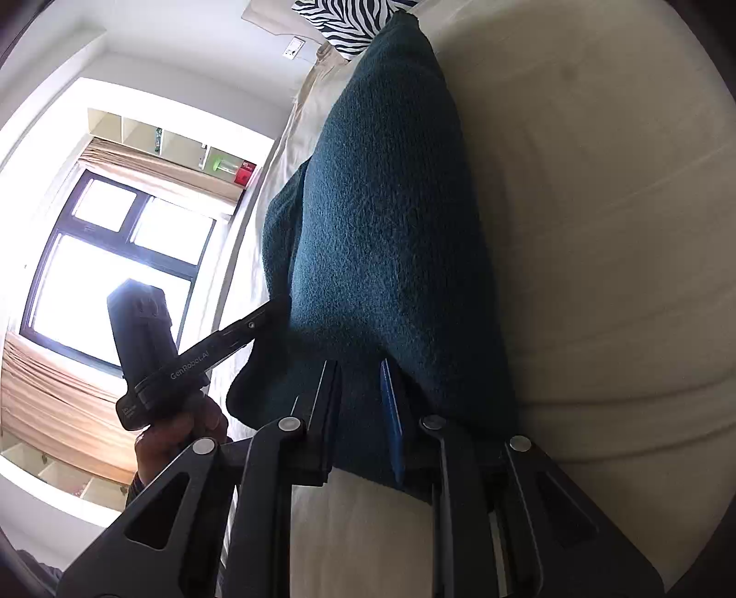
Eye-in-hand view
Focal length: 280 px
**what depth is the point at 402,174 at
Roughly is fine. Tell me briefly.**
About 0.1m.

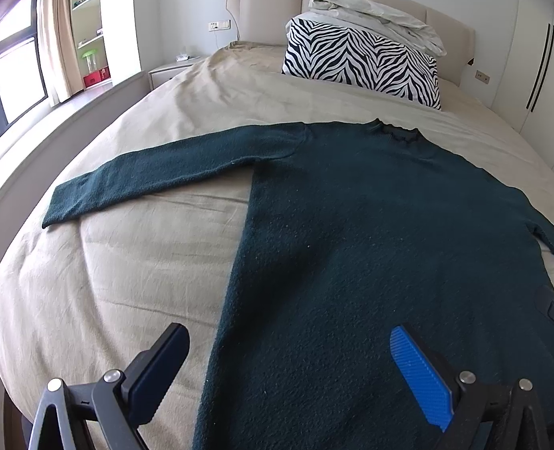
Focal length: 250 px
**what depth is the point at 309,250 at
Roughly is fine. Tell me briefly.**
About 0.2m.

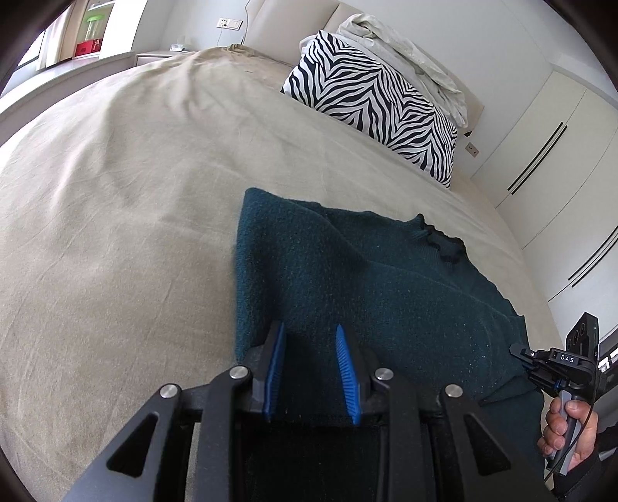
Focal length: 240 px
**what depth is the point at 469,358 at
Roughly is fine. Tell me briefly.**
About 0.2m.

